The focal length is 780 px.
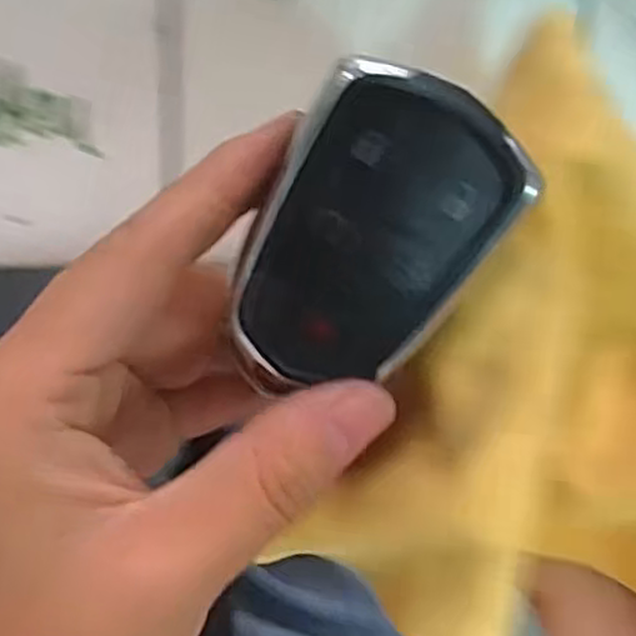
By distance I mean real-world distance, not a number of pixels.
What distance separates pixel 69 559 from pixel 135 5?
0.435 ft

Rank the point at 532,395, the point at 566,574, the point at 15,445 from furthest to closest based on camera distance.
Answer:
the point at 566,574
the point at 532,395
the point at 15,445

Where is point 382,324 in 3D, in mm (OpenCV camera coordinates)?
(12, 1, 145)

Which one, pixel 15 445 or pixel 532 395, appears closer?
pixel 15 445

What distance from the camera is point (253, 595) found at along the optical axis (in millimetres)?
328

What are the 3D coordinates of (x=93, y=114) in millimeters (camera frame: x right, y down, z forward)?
(-56, -51, 189)

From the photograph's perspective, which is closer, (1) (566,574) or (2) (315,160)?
(2) (315,160)

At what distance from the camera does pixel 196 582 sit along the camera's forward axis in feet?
0.450

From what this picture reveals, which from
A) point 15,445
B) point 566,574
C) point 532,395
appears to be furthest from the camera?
point 566,574

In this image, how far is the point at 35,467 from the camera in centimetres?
12.9

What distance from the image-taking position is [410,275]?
143 millimetres

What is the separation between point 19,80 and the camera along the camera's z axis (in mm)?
184

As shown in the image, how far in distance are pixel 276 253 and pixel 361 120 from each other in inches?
1.09

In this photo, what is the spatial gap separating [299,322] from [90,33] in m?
0.099

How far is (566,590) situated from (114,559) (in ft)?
0.363

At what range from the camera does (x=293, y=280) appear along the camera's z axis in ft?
0.468

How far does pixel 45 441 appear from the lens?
0.130 metres

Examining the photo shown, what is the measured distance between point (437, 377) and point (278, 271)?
39 mm

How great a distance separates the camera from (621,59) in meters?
0.220

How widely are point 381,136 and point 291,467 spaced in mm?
60

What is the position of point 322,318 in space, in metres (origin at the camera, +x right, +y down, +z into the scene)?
(0.001, 0.000, 0.145)

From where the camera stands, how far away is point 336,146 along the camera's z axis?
13.6cm

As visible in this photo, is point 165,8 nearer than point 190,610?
No
